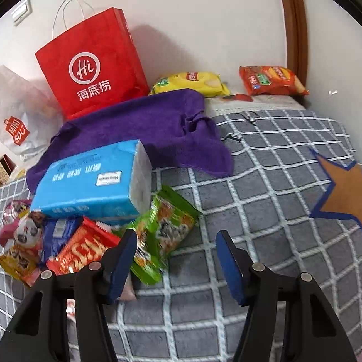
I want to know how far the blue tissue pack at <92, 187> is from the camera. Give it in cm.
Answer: 15.3 centimeters
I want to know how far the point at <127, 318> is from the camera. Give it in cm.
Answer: 11.1 centimeters
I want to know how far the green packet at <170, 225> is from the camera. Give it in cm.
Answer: 13.5 centimeters
